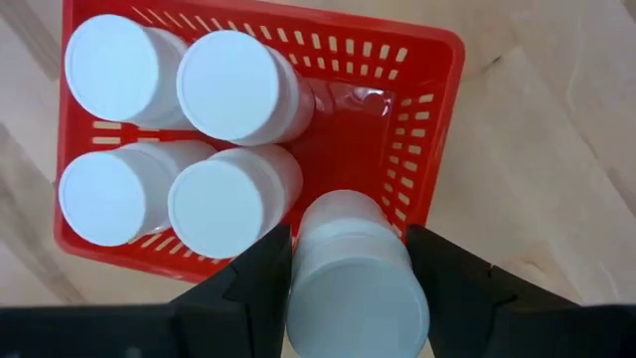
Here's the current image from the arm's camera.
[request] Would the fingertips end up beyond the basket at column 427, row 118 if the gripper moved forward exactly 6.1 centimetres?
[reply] Yes.
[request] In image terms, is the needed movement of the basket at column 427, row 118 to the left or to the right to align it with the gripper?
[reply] Left.
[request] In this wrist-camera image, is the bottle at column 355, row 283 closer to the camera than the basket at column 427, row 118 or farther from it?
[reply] Closer.
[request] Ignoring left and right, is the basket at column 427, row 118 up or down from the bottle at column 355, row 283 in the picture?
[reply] Up.
